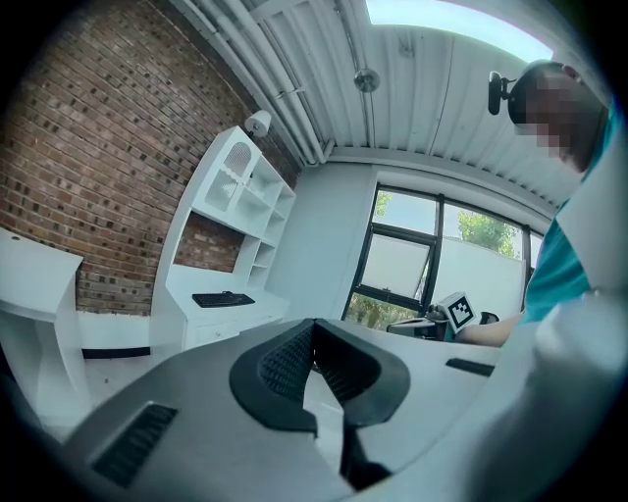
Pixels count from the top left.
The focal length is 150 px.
The camera is separated from the point at <262, 250> by 5.6 feet.
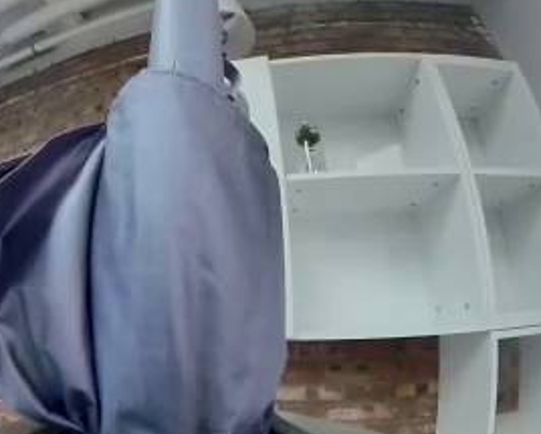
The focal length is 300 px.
The camera is separated from the point at <128, 140> by 0.2 feet.
